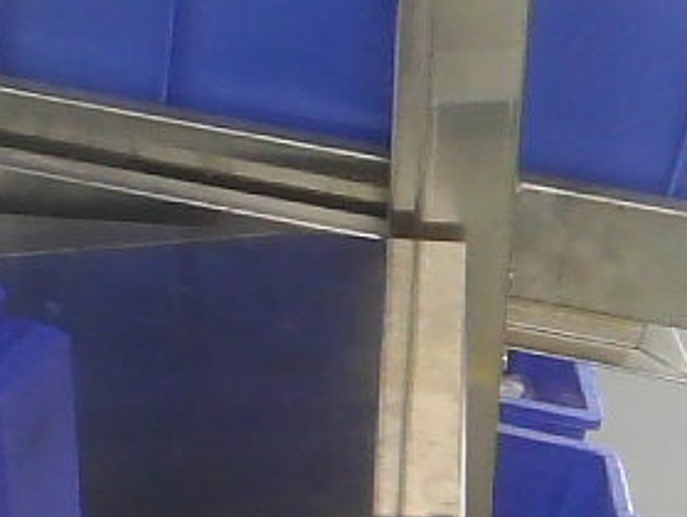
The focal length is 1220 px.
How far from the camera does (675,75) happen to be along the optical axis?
652 mm

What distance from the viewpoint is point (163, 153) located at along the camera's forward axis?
66.4 cm

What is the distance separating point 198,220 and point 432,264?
133mm

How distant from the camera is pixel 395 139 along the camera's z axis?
1.989 ft

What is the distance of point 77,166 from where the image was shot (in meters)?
0.653

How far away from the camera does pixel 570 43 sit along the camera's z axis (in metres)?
0.649

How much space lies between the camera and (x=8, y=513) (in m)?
0.321

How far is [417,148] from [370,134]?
0.238ft

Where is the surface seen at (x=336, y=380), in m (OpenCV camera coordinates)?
(-0.003, 0.047, 0.470)

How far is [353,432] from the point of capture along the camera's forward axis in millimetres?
435

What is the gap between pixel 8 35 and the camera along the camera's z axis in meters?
0.675

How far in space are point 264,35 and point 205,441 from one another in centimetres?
30.3

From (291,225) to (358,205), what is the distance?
42mm

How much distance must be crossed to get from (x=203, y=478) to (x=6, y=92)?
1.092ft

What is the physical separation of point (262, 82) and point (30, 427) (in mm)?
379

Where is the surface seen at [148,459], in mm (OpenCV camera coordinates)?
(-66, 68, 411)

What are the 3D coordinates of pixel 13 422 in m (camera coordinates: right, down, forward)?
(-0.086, 0.043, 0.315)

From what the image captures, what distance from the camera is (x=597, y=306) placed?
0.675 metres
